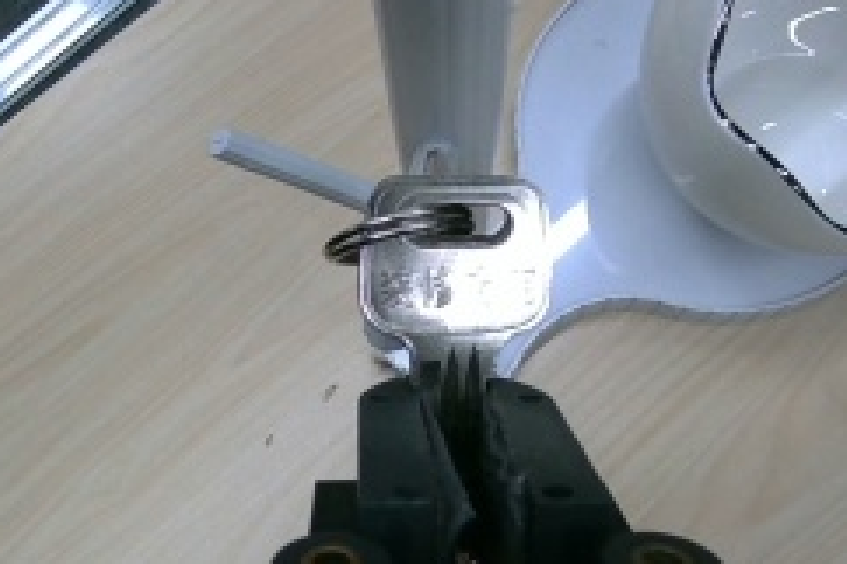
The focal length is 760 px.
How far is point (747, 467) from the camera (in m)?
0.307
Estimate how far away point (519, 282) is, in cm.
11.8
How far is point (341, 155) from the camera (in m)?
0.349
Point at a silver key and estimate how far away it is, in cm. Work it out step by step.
Location: (453, 289)
Edges: (362, 274), (551, 274)
Span in pixels = 551 - 362 = 189 px
Actual span ≈ 2.9 cm
Distance from the camera = focal length * actual span / span in pixels = 760 * 2.9 / 189 = 11.7 cm
